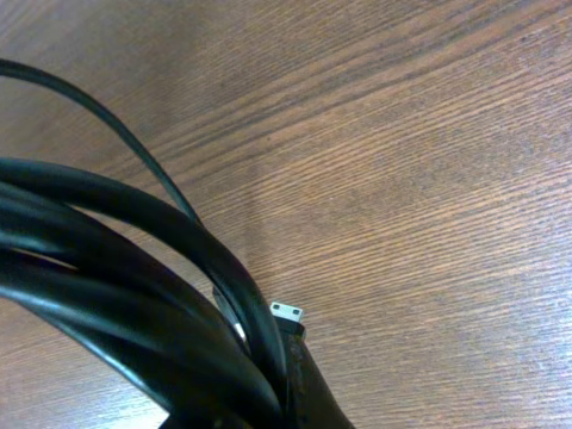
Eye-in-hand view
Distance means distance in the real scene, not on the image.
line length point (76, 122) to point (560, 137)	11.5 inches
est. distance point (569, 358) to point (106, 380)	11.0 inches
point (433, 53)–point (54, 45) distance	10.4 inches
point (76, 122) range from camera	10.7 inches
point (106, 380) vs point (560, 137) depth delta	3.8 inches
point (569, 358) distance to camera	7.1 inches
